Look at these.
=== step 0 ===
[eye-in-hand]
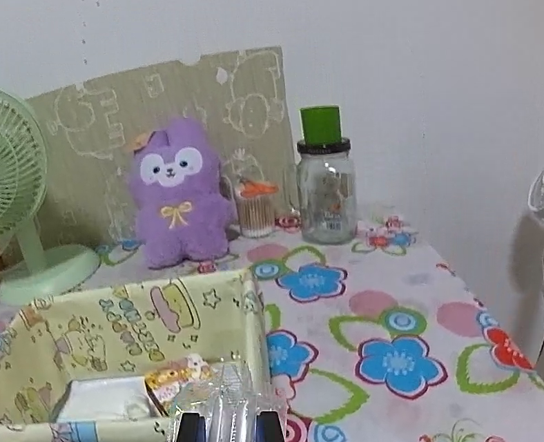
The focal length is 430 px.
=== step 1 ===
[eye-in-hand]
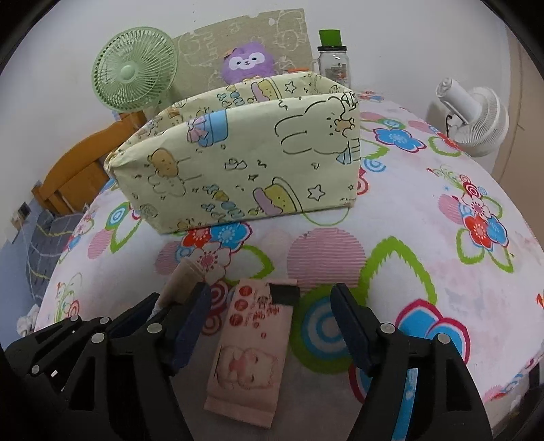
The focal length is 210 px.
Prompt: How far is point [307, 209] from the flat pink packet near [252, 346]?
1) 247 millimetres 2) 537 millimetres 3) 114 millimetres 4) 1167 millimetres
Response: 3)

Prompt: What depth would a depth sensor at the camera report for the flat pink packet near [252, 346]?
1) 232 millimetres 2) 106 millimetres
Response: 2)

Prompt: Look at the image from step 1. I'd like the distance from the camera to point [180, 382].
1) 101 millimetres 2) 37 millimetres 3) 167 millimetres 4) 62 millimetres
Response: 1)

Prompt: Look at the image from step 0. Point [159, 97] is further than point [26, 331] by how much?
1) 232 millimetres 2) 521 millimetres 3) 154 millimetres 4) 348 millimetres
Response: 4)

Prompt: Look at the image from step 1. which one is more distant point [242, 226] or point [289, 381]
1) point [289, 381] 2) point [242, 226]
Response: 2)

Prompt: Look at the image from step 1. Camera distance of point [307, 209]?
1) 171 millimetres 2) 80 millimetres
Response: 1)

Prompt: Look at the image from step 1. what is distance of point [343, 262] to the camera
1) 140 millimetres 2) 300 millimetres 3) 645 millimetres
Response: 1)

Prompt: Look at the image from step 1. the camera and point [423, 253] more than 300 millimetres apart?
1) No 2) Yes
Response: 1)

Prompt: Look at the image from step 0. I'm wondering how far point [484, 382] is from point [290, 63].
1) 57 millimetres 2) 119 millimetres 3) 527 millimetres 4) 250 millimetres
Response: 3)

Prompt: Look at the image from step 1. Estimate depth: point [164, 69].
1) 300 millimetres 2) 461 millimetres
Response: 1)

